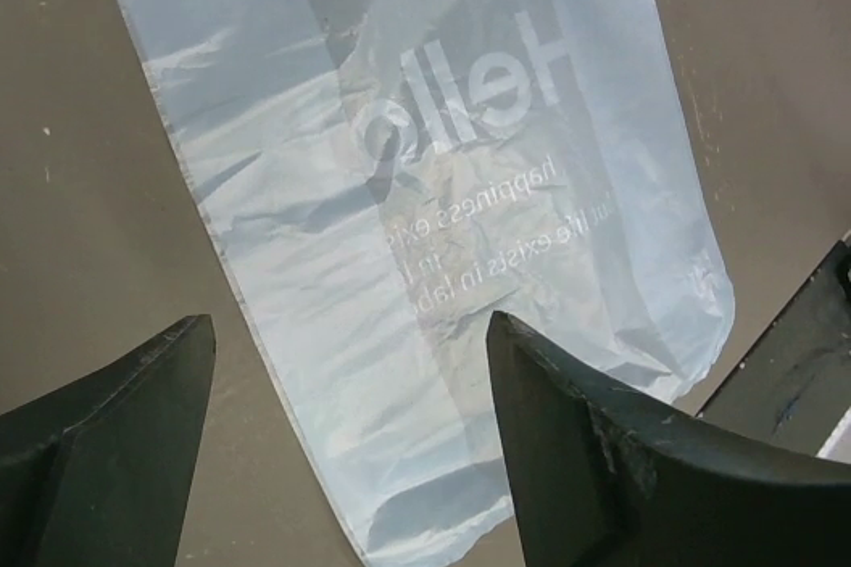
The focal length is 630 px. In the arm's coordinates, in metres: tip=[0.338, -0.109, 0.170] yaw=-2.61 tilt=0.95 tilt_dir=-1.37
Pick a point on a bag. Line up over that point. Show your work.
Bag: at (408, 73)
Where the gripper would land: (217, 296)
Error right in the image ≈ 0.099 m
Error up in the image ≈ 0.113 m
Image right, in the arm's axes = (cos(yaw), sin(yaw)) = (cos(-2.61), sin(-2.61)) = (-0.862, -0.507)
Image up, in the arm's axes = (-sin(yaw), cos(yaw)) = (0.507, -0.862)
Move = error right × image right + error up × image up = 0.099 × (-0.862, -0.507) + 0.113 × (0.507, -0.862) = (-0.028, -0.148) m
Goal = tip + move = (0.338, -0.109) + (-0.028, -0.148) = (0.310, -0.257) m
Distance to move = √((-0.028)² + (-0.148)²) = 0.151 m
Lined up to begin with (within 0.02 m)? 0.151 ≥ 0.02, so no
